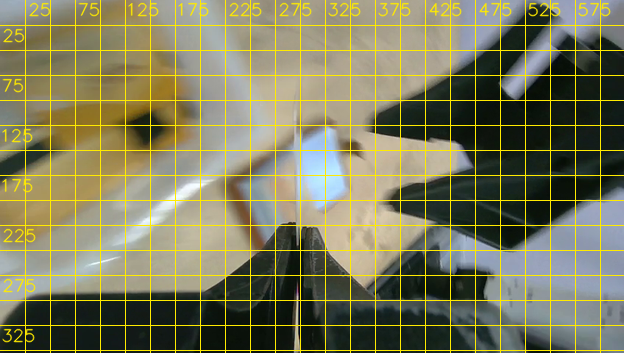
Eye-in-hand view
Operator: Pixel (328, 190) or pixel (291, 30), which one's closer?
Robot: pixel (291, 30)
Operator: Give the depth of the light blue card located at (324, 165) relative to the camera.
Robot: 37.4 cm
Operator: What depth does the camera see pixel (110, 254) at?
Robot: 23.2 cm
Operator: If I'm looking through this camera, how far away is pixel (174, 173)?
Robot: 26.0 cm
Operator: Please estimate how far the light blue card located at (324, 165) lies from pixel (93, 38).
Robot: 24.3 cm
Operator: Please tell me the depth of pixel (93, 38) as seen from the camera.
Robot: 19.7 cm
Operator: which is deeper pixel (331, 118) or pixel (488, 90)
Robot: pixel (331, 118)
